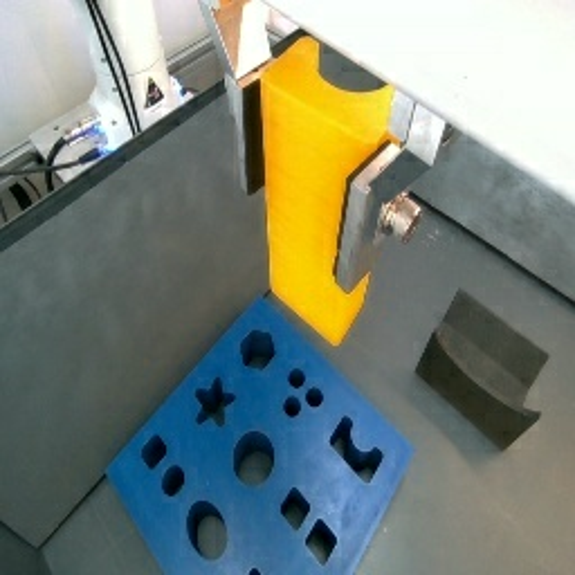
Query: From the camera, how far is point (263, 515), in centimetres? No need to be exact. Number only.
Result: 34
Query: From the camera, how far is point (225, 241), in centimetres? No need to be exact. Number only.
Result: 48
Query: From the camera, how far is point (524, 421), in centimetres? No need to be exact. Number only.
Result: 37
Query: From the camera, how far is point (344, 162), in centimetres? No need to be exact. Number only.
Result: 12
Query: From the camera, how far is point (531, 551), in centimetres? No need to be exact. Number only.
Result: 37
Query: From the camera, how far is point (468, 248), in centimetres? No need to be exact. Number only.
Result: 56
